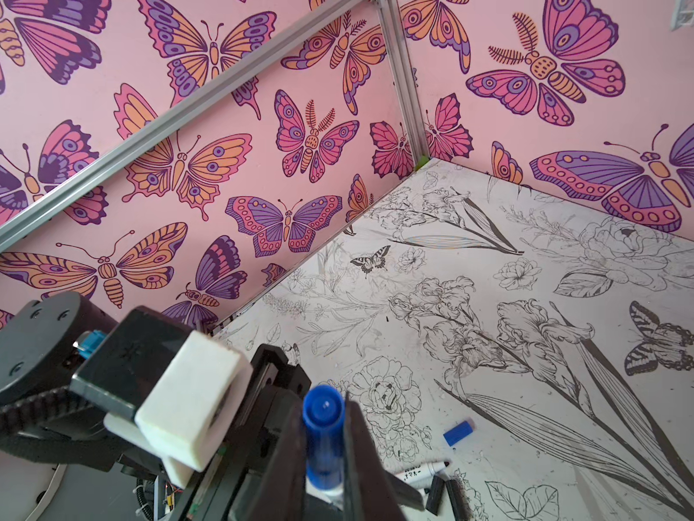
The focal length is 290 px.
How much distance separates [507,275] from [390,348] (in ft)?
0.720

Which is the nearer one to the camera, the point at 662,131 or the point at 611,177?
the point at 662,131

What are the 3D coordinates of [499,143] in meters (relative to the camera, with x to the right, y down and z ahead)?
(0.303, -0.222, 0.615)

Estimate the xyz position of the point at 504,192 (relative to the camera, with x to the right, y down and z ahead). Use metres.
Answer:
(0.310, -0.127, 0.612)

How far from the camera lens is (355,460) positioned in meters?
0.071

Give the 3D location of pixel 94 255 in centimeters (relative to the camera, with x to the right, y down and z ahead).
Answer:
(-50.9, -0.9, 54.6)

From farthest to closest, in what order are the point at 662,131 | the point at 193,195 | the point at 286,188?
1. the point at 286,188
2. the point at 193,195
3. the point at 662,131

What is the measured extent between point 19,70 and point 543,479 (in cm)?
85.9

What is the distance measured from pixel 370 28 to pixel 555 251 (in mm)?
548

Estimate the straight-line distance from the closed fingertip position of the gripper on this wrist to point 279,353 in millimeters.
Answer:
94

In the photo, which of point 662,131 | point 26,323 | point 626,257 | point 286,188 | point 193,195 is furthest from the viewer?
point 286,188

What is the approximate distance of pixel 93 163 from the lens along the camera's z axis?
466mm

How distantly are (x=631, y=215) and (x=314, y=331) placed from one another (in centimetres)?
54.5

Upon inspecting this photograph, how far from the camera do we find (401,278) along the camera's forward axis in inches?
22.52

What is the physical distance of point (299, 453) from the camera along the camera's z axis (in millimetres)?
73

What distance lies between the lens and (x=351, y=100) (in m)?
0.675

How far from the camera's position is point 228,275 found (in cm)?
71.1

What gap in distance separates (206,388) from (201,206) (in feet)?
1.978

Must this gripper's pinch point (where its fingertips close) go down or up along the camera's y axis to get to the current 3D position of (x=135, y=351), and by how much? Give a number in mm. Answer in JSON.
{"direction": "up", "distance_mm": 20}

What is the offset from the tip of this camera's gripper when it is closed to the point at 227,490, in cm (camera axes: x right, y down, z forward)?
(-4.5, 4.9, 3.5)

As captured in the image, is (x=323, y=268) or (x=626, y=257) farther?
(x=323, y=268)

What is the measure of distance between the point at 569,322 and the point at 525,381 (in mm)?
102

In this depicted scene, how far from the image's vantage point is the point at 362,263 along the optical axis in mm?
638

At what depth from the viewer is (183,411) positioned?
0.278ft

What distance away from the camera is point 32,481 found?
0.528m

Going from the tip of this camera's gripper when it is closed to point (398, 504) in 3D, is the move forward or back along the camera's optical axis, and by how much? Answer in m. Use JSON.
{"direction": "back", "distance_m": 0.034}
